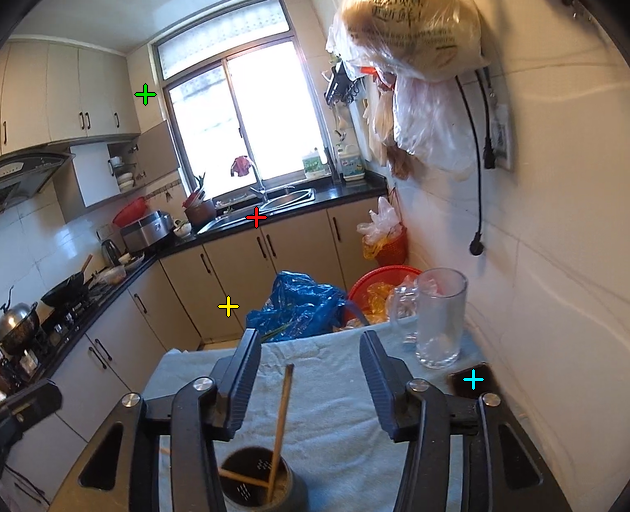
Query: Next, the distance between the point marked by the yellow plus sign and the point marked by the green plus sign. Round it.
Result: ~1.9m
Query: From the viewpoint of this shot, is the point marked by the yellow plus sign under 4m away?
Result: yes
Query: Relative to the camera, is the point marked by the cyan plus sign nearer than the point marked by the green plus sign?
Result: yes
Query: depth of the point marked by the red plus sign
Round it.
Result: ~1.4m
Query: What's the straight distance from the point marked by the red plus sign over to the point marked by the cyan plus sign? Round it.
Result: ~1.3m
